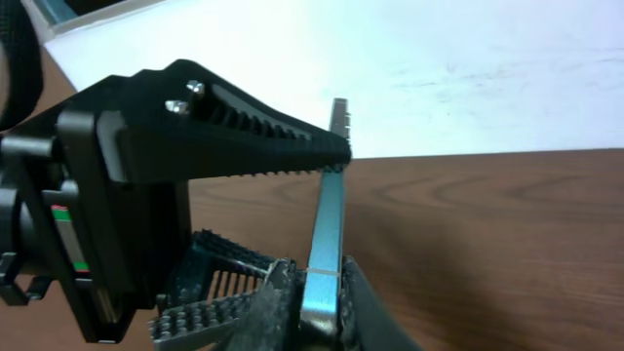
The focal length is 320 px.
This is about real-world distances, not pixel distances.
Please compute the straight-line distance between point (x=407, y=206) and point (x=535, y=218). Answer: ~16.8 centimeters
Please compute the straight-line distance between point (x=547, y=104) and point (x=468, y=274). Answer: ~28.8 centimeters
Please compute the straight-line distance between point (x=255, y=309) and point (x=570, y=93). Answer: ~55.6 centimeters
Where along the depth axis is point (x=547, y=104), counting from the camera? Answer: ~46.4 centimeters
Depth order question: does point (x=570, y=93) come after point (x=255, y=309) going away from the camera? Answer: yes
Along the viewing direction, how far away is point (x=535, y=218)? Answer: ~41.1 centimeters
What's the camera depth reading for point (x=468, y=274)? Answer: ~38.0 centimeters
